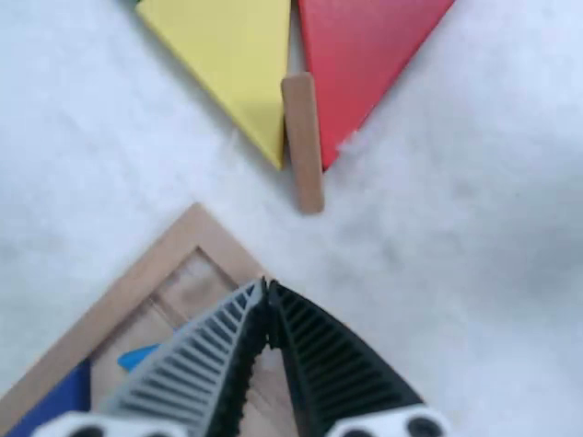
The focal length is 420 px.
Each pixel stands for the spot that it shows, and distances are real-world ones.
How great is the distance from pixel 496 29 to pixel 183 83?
9.2 cm

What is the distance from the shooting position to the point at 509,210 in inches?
4.97

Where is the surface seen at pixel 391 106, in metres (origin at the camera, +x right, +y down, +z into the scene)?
(0.029, -0.033, 0.123)

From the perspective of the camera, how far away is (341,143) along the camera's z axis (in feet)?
0.408

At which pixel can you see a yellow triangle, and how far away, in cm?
(227, 63), 12.3 cm

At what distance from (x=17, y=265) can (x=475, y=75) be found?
0.488 feet

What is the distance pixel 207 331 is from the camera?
4.05 inches

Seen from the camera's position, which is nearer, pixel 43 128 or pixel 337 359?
pixel 337 359

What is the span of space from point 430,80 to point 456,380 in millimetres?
92

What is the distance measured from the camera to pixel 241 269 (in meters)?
0.122

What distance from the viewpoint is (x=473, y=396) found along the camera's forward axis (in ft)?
0.439

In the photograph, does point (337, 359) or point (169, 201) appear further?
point (169, 201)

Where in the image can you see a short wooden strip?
[302, 140]

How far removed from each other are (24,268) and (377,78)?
12.2cm

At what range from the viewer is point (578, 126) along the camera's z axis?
0.407 feet

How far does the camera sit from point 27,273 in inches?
5.07

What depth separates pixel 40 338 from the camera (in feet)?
0.429

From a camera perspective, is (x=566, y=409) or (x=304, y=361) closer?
(x=304, y=361)

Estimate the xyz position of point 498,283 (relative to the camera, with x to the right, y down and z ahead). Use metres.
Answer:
(0.062, 0.020, 0.128)

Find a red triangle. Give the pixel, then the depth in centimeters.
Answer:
(365, 53), 12.2 centimeters
